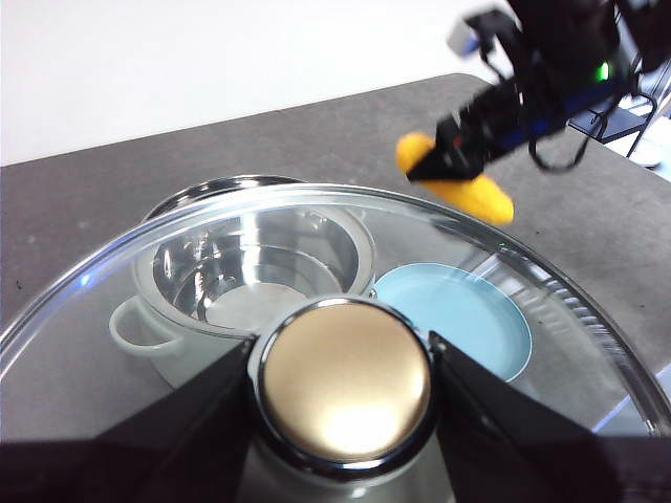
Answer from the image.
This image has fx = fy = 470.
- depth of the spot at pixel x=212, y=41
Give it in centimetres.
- 83.7 cm
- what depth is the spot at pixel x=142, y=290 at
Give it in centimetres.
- 39.4 cm
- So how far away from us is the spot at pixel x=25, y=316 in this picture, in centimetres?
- 19.4 cm
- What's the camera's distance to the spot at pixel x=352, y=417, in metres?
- 0.094 m
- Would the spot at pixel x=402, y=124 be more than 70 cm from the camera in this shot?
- Yes
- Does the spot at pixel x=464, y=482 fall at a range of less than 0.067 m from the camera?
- No
